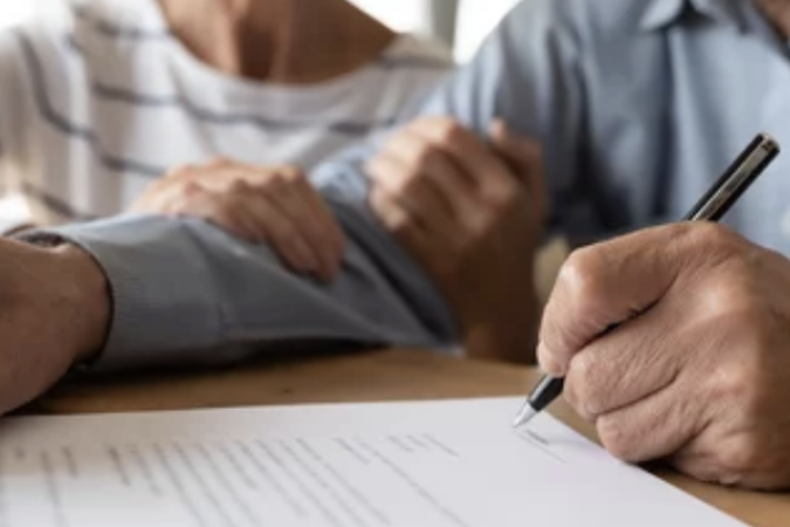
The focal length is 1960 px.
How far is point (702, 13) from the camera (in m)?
0.954
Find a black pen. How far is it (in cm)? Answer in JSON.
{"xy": [699, 212], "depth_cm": 66.2}
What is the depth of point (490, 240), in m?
0.955
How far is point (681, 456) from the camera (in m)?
0.646
